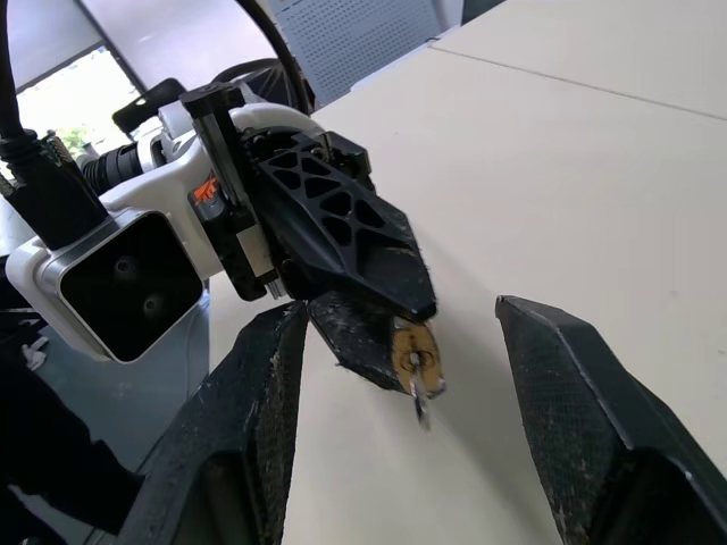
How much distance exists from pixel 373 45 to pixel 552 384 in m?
1.185

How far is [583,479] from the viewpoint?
6.5 centimetres

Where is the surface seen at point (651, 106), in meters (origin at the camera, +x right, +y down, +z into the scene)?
(0.207, -0.119, 0.316)

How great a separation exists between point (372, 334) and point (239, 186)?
2.48 inches

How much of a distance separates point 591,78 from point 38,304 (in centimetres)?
42.2

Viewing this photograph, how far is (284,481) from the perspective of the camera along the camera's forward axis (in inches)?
2.95

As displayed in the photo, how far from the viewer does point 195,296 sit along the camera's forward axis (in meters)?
0.159

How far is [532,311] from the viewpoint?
0.281 feet

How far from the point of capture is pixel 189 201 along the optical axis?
0.534 feet

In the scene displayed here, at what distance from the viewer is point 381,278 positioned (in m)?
0.099

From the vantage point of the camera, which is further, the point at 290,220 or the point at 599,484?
the point at 290,220

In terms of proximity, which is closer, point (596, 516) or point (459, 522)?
point (596, 516)

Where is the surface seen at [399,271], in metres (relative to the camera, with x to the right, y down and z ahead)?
(0.008, 0.000, 0.099)

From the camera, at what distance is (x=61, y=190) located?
0.426 feet

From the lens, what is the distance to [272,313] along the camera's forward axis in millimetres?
88

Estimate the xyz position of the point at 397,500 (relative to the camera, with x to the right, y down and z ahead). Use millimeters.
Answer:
(15, 101, 196)

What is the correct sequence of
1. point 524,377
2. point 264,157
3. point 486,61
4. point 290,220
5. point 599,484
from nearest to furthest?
point 599,484, point 524,377, point 290,220, point 264,157, point 486,61

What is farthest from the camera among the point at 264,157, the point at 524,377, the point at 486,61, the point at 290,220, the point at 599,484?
the point at 486,61

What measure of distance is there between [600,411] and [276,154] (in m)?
0.128

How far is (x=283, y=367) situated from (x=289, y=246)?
0.150 ft

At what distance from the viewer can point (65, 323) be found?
5.29 inches

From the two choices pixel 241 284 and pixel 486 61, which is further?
pixel 486 61

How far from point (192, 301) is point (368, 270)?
8.5 centimetres
